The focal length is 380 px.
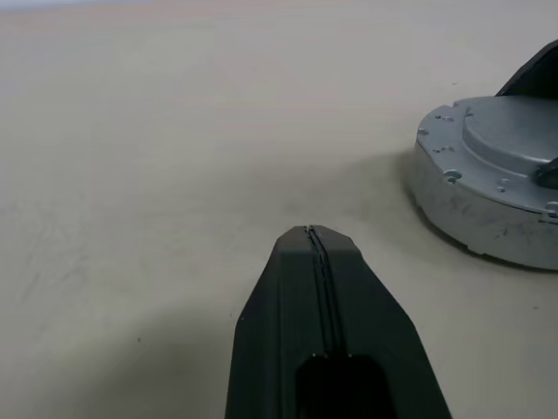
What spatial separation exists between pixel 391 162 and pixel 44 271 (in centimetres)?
18.2

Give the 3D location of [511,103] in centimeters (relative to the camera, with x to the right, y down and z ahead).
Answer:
(11.1, -5.1, 18.1)

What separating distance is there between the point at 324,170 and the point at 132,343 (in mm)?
131

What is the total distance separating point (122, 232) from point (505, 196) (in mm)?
162

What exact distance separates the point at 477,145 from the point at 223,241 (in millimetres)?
116

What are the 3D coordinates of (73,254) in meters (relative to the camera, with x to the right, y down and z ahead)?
(-0.091, 0.020, 0.167)

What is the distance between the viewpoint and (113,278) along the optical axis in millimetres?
155

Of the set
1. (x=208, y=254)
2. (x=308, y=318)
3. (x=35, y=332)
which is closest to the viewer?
(x=308, y=318)

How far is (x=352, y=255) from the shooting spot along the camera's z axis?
0.08 m

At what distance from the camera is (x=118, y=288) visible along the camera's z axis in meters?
0.15

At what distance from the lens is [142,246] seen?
0.17 m

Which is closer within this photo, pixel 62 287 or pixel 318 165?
pixel 62 287

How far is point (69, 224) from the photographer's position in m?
0.18

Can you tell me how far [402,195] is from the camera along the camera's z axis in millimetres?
195

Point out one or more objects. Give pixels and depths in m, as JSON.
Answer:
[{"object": "housing", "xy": [505, 181], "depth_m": 0.146}]

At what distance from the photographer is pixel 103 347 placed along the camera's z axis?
0.425 ft

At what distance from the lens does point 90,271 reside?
158 mm

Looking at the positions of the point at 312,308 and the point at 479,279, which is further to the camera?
the point at 479,279
